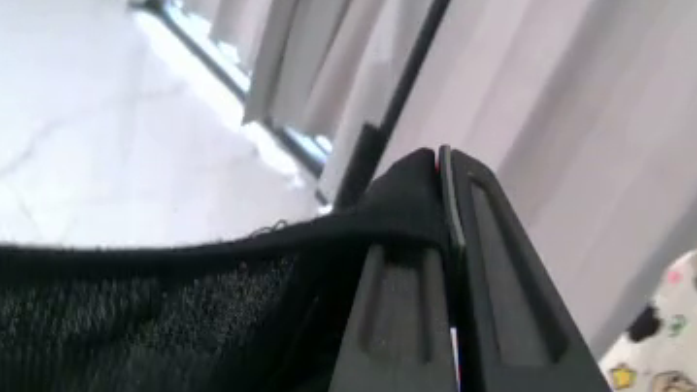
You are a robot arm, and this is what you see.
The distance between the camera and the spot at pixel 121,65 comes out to 2.36 m.
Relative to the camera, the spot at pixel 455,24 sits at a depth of 1.62 m.
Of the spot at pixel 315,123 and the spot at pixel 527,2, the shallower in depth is the spot at pixel 527,2.
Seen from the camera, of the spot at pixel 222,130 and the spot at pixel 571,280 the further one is the spot at pixel 222,130.
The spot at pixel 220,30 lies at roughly 2.52 m from the camera.
